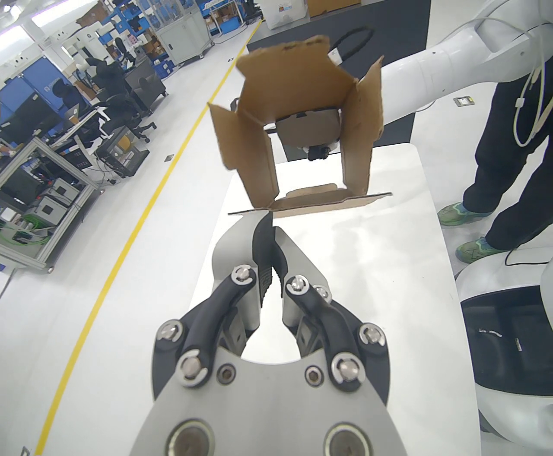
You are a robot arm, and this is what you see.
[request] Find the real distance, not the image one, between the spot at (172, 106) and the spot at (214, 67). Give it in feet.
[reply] approx. 3.9 feet
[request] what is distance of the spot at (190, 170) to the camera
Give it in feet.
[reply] approx. 7.0 feet
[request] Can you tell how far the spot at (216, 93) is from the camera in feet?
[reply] approx. 10.0 feet
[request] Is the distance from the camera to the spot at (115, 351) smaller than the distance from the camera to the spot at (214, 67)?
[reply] yep
